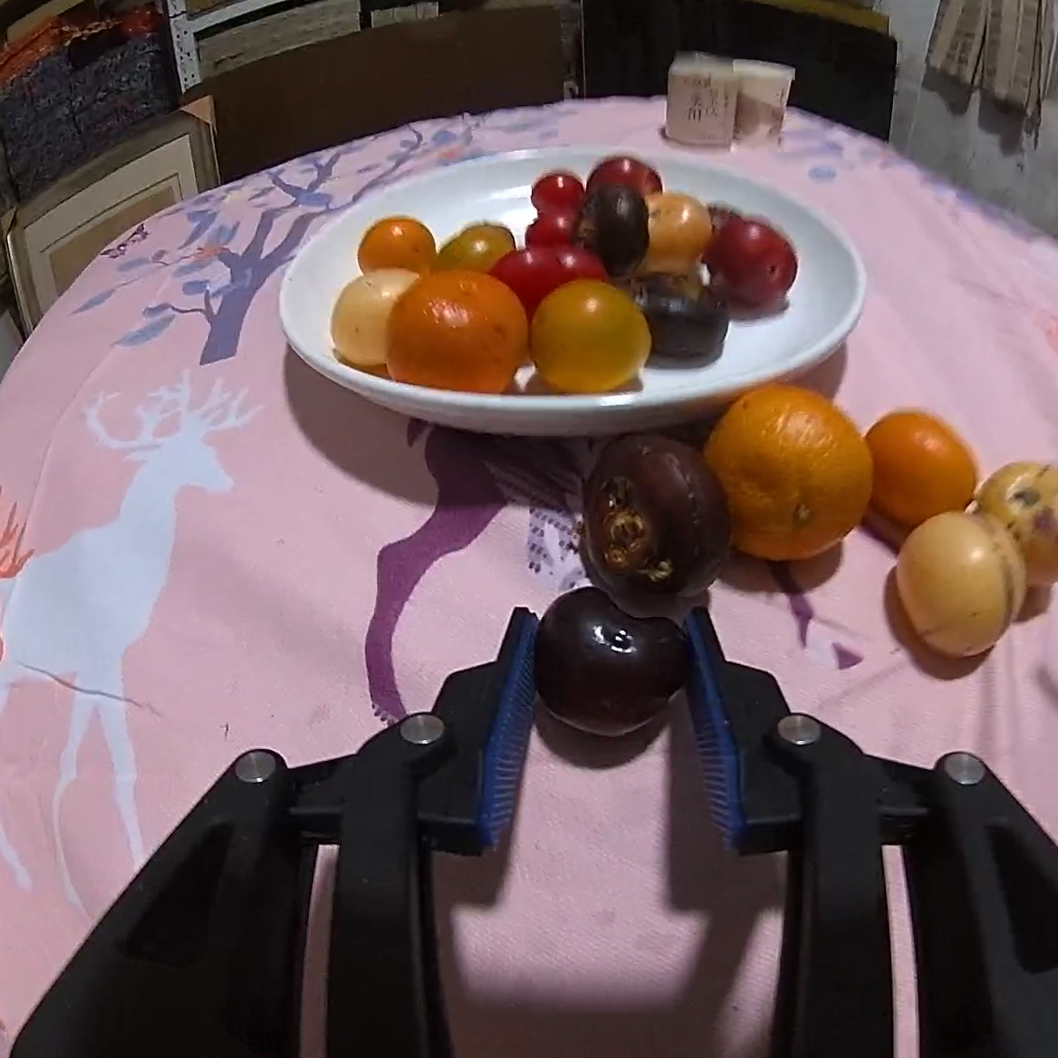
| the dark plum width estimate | 3.1cm |
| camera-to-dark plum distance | 10.6cm |
